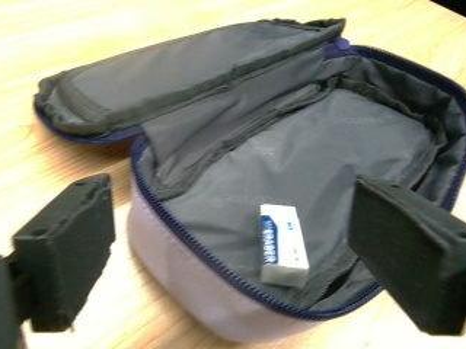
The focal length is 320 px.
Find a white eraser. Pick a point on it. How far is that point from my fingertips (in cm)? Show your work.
Where the fingertips would meet: pixel (226, 195), depth ≈ 11.4 cm
White eraser: pixel (283, 243), depth ≈ 13.6 cm
Forward = object depth − fingertip depth = 13.6 − 11.4 = 2.2 cm
Right of the fingertips ≈ 2.6 cm
Down from the fingertips ≈ 2.2 cm
Total distance = √(forward² + right² + down²) = √(2.2² + 2.6² + 2.2²) = 4.1 cm
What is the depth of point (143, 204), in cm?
12.9
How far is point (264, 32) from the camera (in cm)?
23.8
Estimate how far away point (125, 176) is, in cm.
18.5
